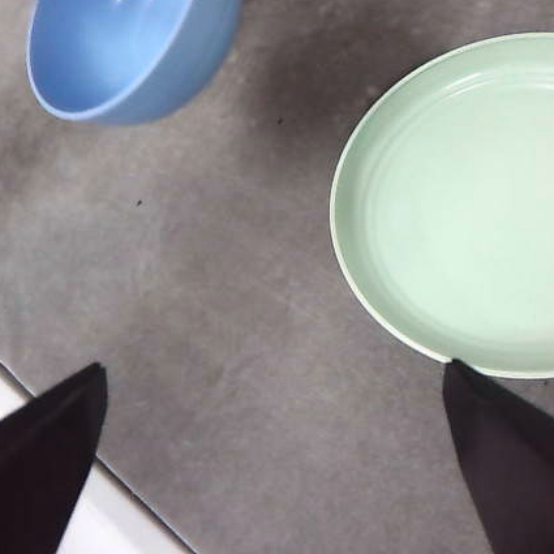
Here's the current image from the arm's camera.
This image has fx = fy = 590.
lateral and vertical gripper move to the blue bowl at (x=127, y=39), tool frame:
Left: 8.6 cm, up: 5.7 cm.
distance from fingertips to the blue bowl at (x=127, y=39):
27.5 cm.
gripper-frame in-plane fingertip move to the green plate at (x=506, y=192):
Right: 13.1 cm, down: 2.4 cm.
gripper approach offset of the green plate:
21.8 cm.
